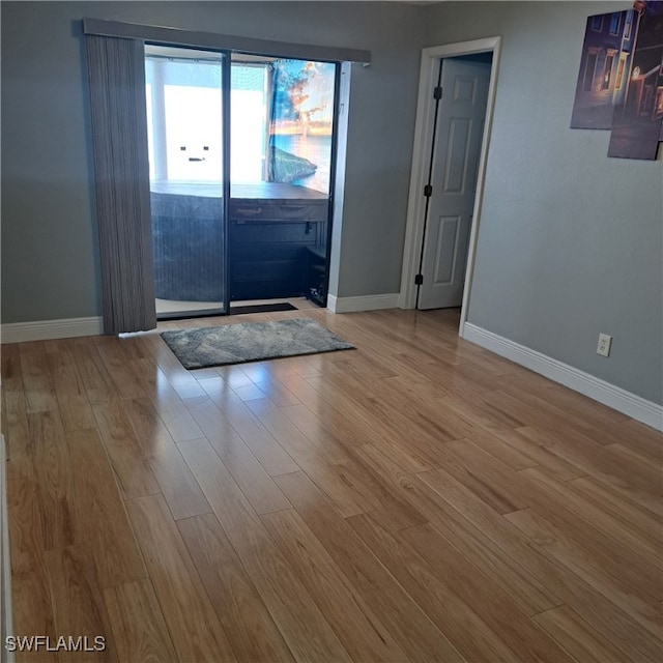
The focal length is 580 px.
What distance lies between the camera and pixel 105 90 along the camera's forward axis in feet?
12.3

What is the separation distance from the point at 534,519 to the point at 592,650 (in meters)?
0.64

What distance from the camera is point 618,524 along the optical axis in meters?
2.36

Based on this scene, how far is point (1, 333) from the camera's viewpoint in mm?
3902

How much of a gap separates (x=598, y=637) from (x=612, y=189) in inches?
97.6

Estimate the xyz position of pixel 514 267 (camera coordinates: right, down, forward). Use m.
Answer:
(1.28, -0.45, 4.09)

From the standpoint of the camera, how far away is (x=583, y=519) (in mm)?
2379

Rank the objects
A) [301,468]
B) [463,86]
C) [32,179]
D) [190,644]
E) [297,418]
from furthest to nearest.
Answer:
1. [463,86]
2. [32,179]
3. [297,418]
4. [301,468]
5. [190,644]

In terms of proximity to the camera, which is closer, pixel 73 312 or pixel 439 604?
pixel 439 604

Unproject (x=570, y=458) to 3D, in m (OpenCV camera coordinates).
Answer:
(1.17, 0.62, 2.86)

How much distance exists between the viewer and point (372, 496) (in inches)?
96.5

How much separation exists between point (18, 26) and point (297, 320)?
106 inches

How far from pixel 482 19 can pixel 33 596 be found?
4328 mm

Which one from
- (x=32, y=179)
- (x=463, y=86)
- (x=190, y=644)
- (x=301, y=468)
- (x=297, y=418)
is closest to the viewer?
(x=190, y=644)

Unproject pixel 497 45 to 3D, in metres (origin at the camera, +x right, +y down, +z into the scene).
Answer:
(1.14, -1.97, 4.02)

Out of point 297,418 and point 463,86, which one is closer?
point 297,418

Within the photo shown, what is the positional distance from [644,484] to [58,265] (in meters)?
3.71

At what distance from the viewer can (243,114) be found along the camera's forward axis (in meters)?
5.05

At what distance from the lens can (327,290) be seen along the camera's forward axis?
522 cm

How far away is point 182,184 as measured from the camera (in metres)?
4.47

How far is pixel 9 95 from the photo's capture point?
3557mm

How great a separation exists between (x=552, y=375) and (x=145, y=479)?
2645 mm
